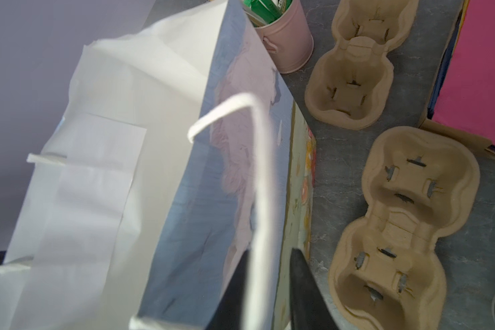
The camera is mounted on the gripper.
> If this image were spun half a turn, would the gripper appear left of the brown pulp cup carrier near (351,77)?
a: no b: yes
a
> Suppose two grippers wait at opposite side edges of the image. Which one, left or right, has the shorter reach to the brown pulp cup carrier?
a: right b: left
a
